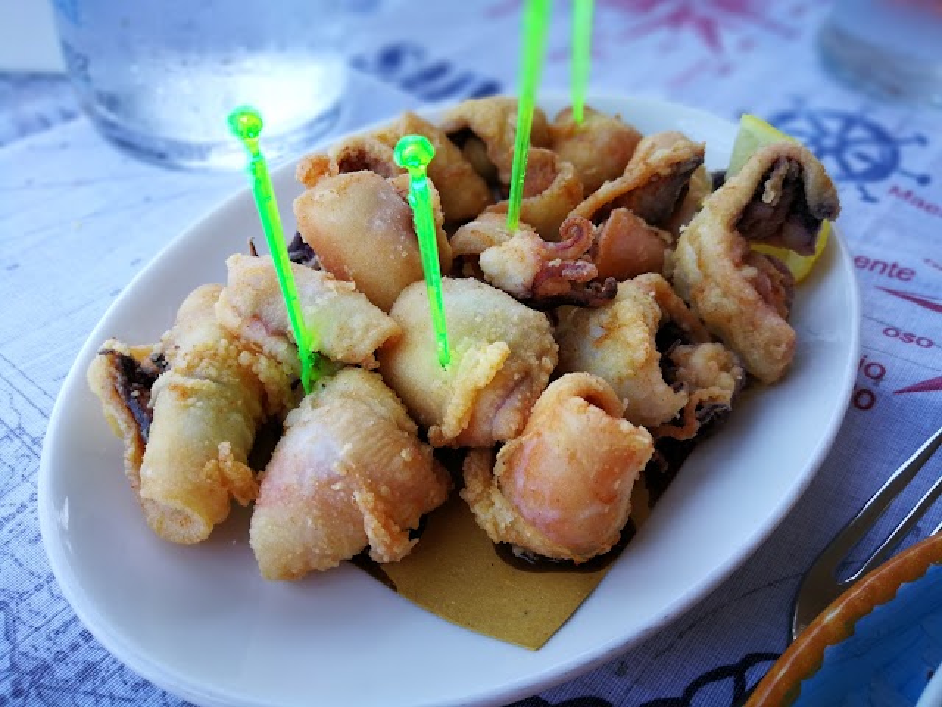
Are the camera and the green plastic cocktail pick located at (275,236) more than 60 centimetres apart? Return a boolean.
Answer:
False
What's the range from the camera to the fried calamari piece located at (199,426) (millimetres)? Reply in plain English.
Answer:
Seen from the camera, the fried calamari piece located at (199,426) lies at a depth of 303 millimetres.
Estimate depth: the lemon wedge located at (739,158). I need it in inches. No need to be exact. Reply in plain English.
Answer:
The z-distance from the camera to the lemon wedge located at (739,158) is 15 inches.
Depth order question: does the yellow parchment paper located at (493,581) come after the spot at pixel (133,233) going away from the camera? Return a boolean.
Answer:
False
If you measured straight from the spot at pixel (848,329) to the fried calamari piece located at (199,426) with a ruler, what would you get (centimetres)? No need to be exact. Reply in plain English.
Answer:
In the real scene, the spot at pixel (848,329) and the fried calamari piece located at (199,426) are separated by 16 centimetres, point to point.
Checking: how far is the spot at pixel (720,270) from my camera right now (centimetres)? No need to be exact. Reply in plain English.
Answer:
The spot at pixel (720,270) has a depth from the camera of 34 centimetres.
